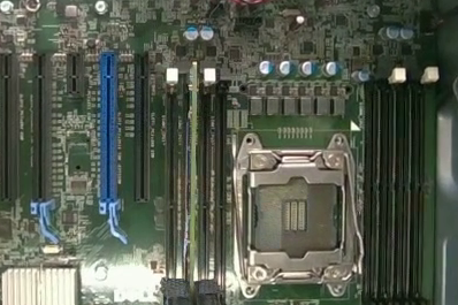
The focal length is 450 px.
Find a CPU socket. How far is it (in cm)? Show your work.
Position in the image: (296, 222)
Edge pixels: (296, 150), (298, 283)
Apparent span = sqrt((298 - 296)^2 + (283 - 150)^2) = 133 px
Physical span ≈ 8.3 cm
Depth = focal length * physical span / apparent span = 450 * 8.3 / 133 = 28.1 cm
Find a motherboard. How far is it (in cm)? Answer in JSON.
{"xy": [129, 139], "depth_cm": 28.6}
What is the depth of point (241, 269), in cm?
28.7
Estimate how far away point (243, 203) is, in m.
0.29
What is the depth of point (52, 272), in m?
0.28
